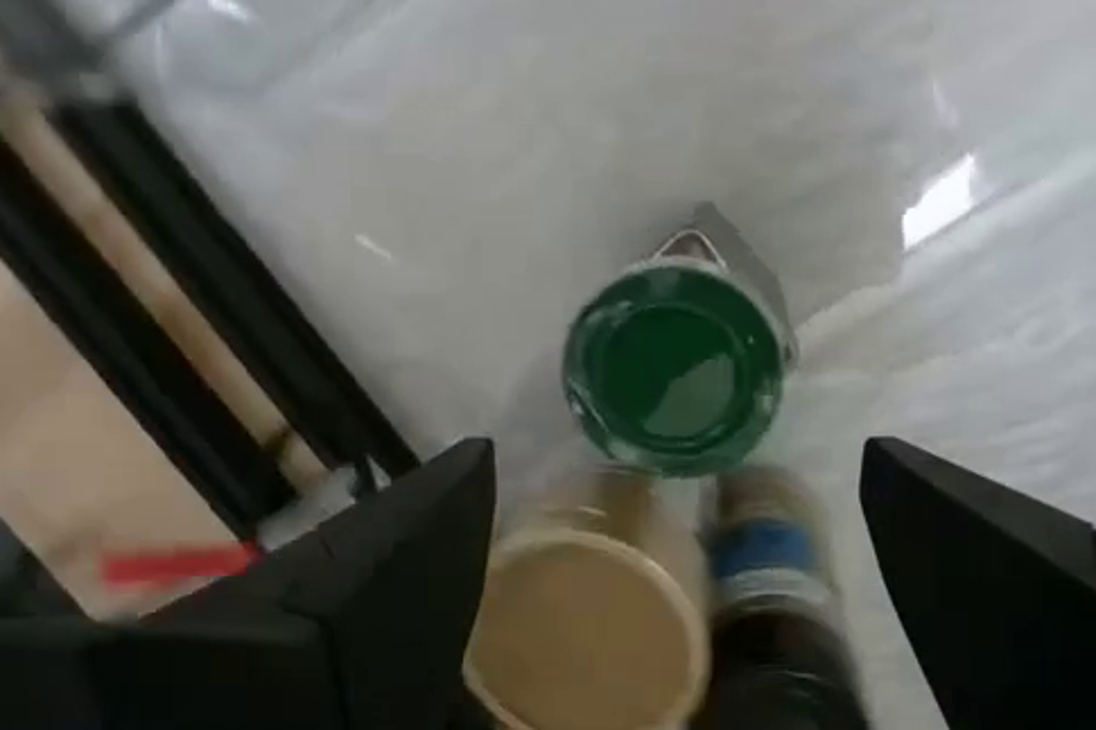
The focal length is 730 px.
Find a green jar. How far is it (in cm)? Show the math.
Location: (676, 369)
Endpoints: (595, 443), (762, 297)
Apparent size = sqrt((762 - 595)**2 + (443 - 297)**2) = 222 px
Physical size ~ 4.6 cm
Distance from the camera = focal length * physical size / apparent size = 730 * 4.6 / 222 = 15.1 cm
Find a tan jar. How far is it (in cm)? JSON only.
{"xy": [588, 631], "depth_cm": 16.3}
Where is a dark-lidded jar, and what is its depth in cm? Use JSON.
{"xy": [783, 606], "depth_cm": 18.9}
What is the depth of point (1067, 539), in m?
0.072
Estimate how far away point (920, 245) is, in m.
0.236
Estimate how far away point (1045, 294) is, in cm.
23.4
